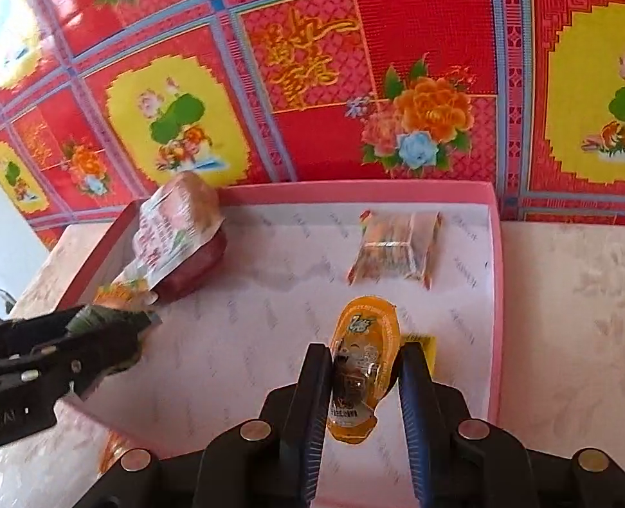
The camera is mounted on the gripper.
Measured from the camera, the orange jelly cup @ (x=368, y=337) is 0.113 meters away.
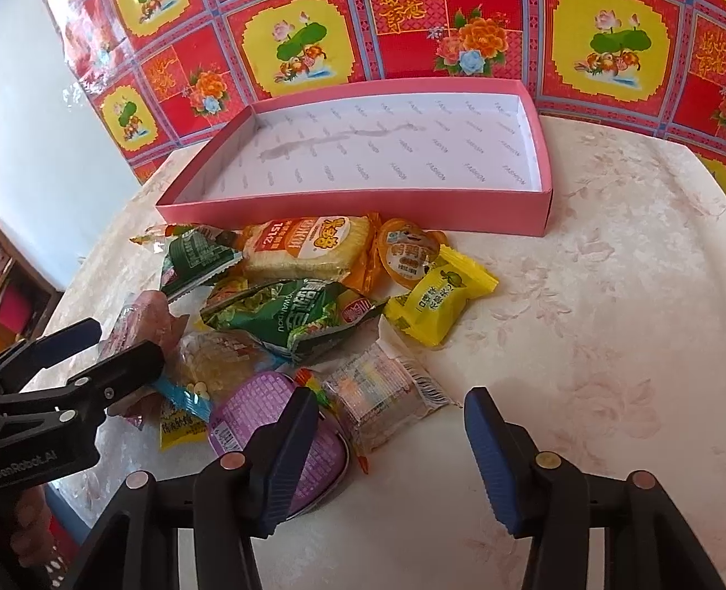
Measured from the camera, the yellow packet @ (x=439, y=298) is 0.142 meters away.
